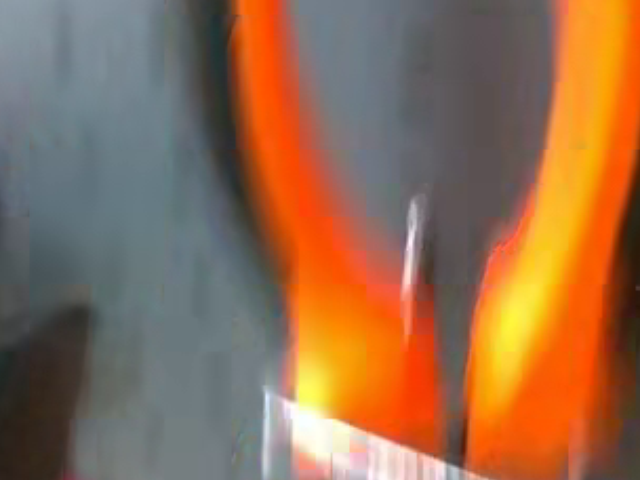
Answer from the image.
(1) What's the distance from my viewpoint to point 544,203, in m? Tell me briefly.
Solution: Point 544,203 is at a depth of 0.114 m.
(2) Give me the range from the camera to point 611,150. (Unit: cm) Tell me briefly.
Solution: From where the picture was taken, point 611,150 is about 10.9 cm away.
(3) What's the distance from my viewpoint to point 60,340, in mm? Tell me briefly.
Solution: Looking through the camera, point 60,340 is about 97 mm away.
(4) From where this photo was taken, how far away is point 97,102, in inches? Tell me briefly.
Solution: In this image, the depth of point 97,102 is roughly 6.9 in.
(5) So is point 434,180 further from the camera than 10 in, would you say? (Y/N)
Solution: N.
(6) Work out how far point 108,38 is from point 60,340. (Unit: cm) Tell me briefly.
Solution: Measured point to point, point 108,38 and point 60,340 are 8.7 cm apart.
